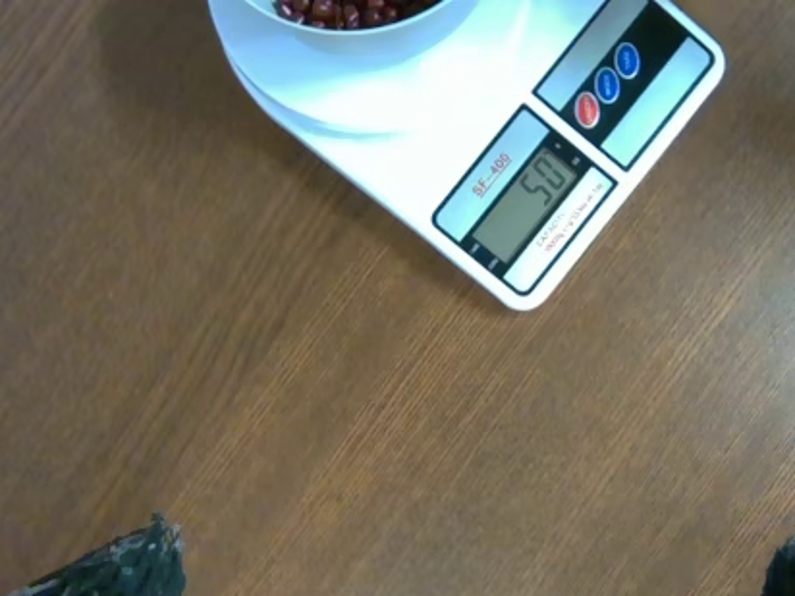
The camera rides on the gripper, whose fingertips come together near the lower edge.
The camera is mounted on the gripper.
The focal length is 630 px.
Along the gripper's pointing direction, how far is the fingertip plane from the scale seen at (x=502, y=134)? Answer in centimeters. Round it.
Roughly 22 centimeters
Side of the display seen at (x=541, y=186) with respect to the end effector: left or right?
Right
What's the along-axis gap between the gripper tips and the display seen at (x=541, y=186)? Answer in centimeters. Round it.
Roughly 21 centimeters
